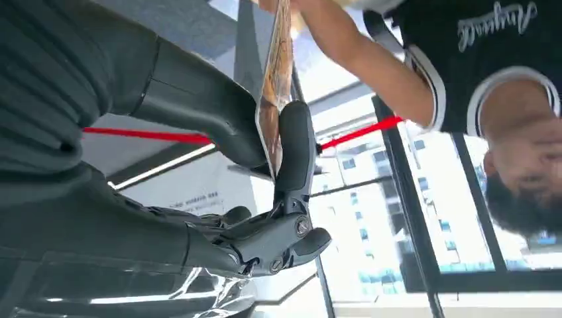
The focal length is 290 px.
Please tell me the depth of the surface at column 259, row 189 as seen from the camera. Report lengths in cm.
Approx. 358.5 cm
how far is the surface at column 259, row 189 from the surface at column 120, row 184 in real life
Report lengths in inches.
Approx. 115.5 in
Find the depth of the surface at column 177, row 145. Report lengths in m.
Approx. 4.279 m
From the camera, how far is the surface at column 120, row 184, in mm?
Approx. 5026 mm
